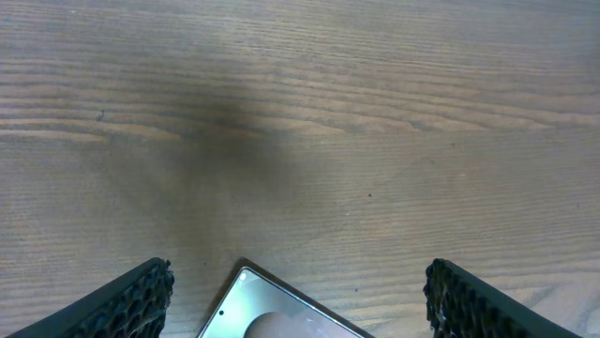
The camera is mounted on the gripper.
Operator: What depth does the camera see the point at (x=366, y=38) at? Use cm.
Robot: 36.2 cm
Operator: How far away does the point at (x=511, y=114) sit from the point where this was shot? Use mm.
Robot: 378 mm
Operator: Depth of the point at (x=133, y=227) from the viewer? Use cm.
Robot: 24.4 cm
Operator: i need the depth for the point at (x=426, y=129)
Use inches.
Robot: 13.4 in
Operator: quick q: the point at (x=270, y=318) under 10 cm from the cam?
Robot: No
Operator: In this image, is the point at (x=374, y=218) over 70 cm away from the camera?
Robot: No
